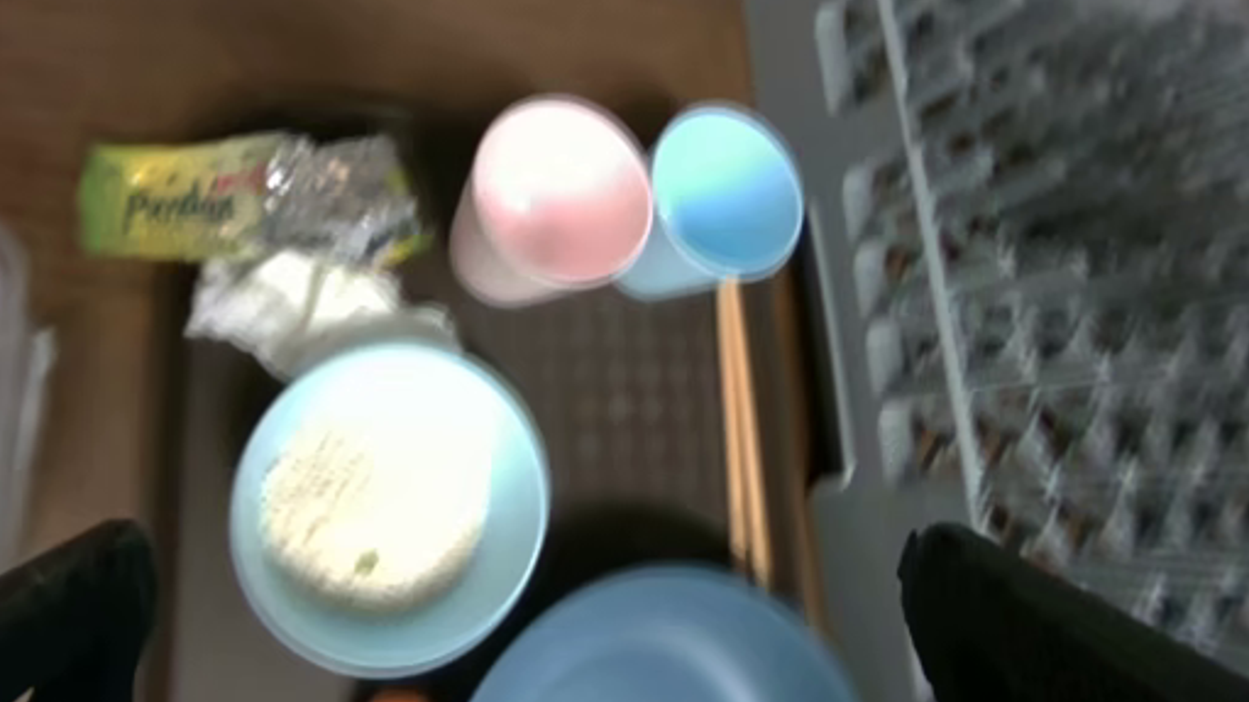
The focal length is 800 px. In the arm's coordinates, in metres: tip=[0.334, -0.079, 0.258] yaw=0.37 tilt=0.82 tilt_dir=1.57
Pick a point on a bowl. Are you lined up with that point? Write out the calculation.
Bowl: pixel (392, 385)
Spot straight below the gripper: (308, 534)
Offset right in the picture ≈ 0.026 m
Offset up in the picture ≈ 0.059 m
Picture right, in the arm's axes = (cos(yaw), sin(yaw)) = (cos(0.37), sin(0.37)) = (0.932, 0.362)
Picture up, in the arm's axes = (-sin(yaw), cos(yaw)) = (-0.362, 0.932)
Move = offset right × picture right + offset up × picture up = 0.026 × (0.932, 0.362) + 0.059 × (-0.362, 0.932) = (0.003, 0.064) m
Goal = tip + move = (0.334, -0.079) + (0.003, 0.064) = (0.337, -0.015) m
Distance to move = √(0.003² + 0.064²) = 0.064 m
Lined up (within 0.02 m)? 0.064 ≥ 0.02, so no
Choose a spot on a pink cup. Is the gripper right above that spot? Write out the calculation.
Pink cup: pixel (548, 236)
Spot straight below the gripper: (308, 534)
Offset right in the picture ≈ 0.086 m
Offset up in the picture ≈ 0.124 m
Picture right, in the arm's axes = (cos(yaw), sin(yaw)) = (cos(0.37), sin(0.37)) = (0.932, 0.362)
Picture up, in the arm's axes = (-sin(yaw), cos(yaw)) = (-0.362, 0.932)
Move = offset right × picture right + offset up × picture up = 0.086 × (0.932, 0.362) + 0.124 × (-0.362, 0.932) = (0.035, 0.147) m
Goal = tip + move = (0.334, -0.079) + (0.035, 0.147) = (0.369, 0.068) m
Distance to move = √(0.035² + 0.147²) = 0.151 m
Lined up (within 0.02 m)? 0.151 ≥ 0.02, so no
